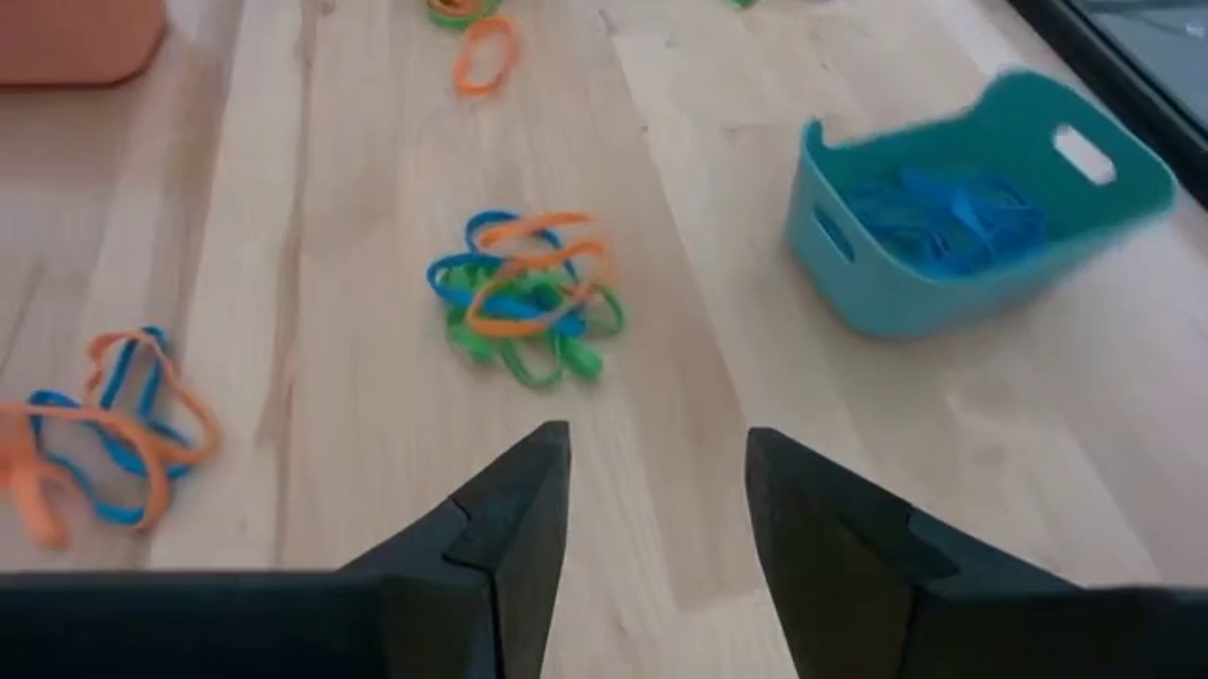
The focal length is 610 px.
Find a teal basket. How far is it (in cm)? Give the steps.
Pixel: (895, 302)
Edge pixels: (794, 246), (1157, 156)
Size in the image = sqrt((1157 - 794)^2 + (246 - 156)^2) = 374 px
Physical size: about 16.2 cm
Depth = focal length * physical size / size in the image = 610 * 16.2 / 374 = 26.4 cm
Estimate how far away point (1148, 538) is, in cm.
24.3
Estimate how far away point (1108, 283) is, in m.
0.311
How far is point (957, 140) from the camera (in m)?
0.326
